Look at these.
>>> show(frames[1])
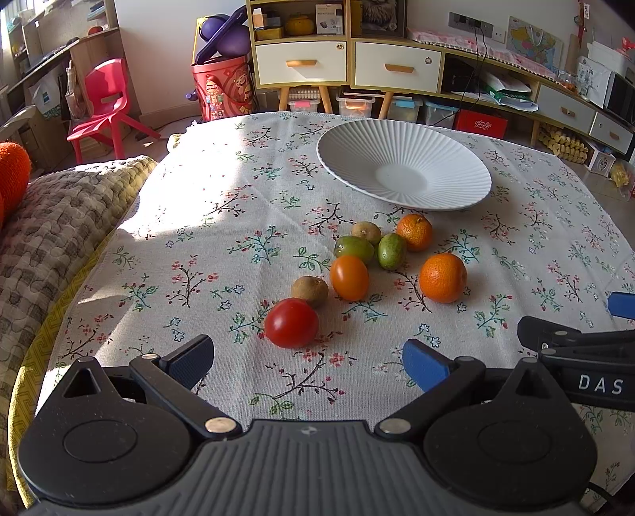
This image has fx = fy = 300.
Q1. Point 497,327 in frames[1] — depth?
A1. Approx. 20.9 cm

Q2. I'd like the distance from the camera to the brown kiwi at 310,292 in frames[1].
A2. Approx. 22.1 cm

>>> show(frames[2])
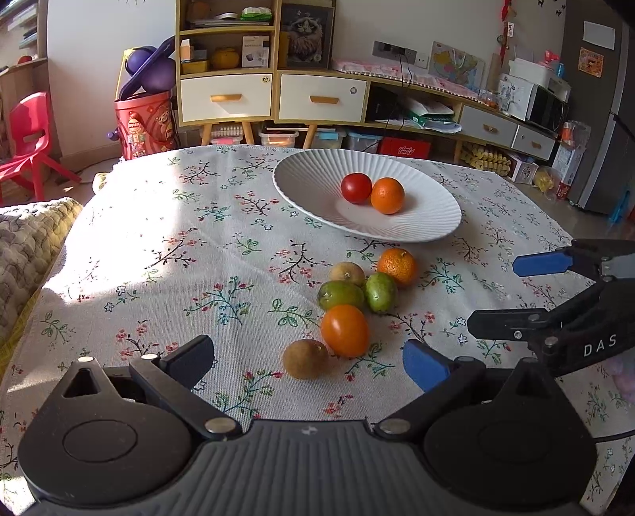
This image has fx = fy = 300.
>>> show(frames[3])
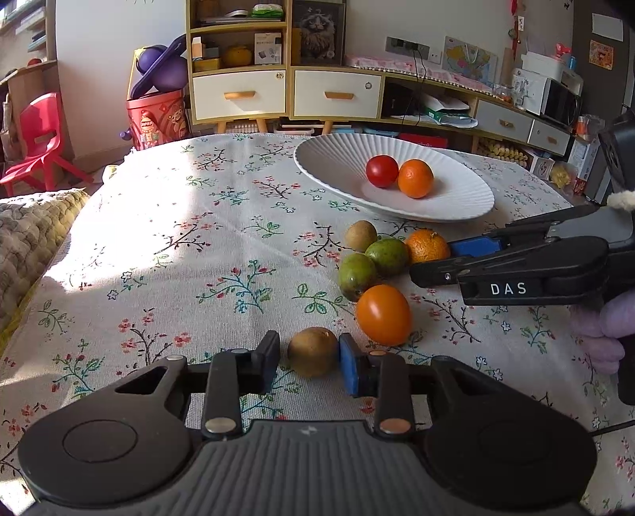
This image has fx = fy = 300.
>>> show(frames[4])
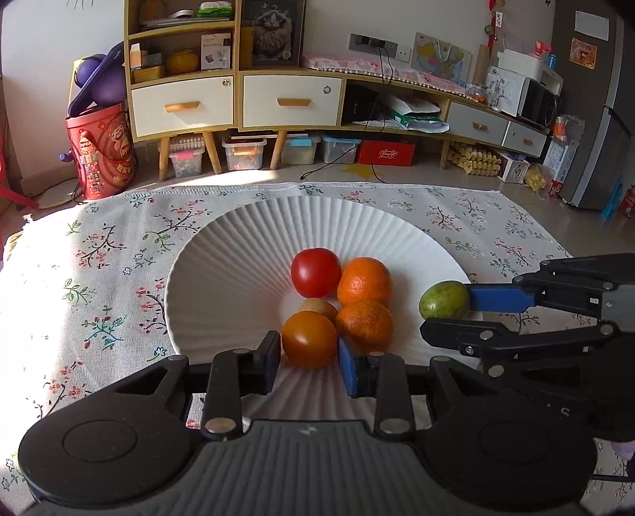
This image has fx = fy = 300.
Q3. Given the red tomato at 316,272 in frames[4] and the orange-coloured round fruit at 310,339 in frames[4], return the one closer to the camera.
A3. The orange-coloured round fruit

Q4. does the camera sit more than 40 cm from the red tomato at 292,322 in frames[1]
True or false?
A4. False

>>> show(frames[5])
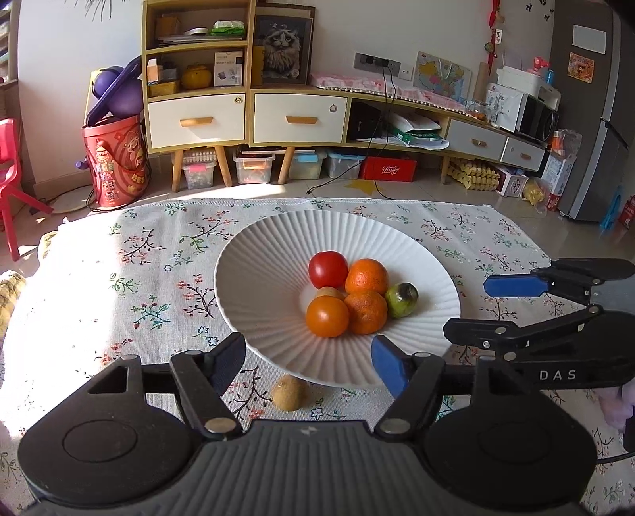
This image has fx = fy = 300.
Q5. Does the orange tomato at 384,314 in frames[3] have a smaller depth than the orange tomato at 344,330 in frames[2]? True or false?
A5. True

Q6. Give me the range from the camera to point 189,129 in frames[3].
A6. Approx. 112.6 cm

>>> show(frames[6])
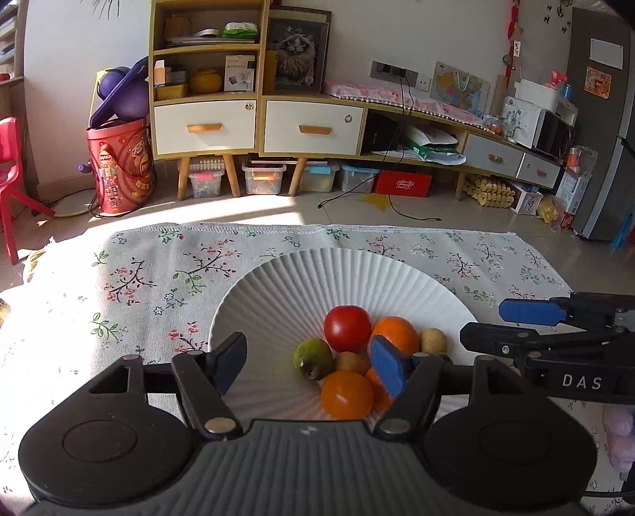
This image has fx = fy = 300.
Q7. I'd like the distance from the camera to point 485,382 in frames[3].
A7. Approx. 7.5 cm

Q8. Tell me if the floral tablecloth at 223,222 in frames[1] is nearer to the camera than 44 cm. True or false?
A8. True

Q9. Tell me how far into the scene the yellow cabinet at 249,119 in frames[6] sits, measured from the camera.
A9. Approx. 91.5 cm

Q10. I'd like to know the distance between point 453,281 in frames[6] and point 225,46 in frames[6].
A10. Approx. 98.2 cm

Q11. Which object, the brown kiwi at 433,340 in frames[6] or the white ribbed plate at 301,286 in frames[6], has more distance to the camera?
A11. The white ribbed plate

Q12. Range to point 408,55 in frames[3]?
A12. Approx. 115.1 cm

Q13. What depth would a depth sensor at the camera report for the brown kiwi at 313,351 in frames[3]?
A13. Approx. 13.8 cm

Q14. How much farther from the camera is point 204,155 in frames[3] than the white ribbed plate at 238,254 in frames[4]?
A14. 13.9 cm

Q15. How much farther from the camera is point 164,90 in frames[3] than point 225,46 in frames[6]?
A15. 18.7 cm

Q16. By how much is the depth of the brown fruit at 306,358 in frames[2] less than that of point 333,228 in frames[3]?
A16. 8.0 cm

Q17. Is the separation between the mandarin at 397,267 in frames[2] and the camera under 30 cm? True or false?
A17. True

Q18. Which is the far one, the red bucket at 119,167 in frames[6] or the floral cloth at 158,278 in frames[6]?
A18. The red bucket

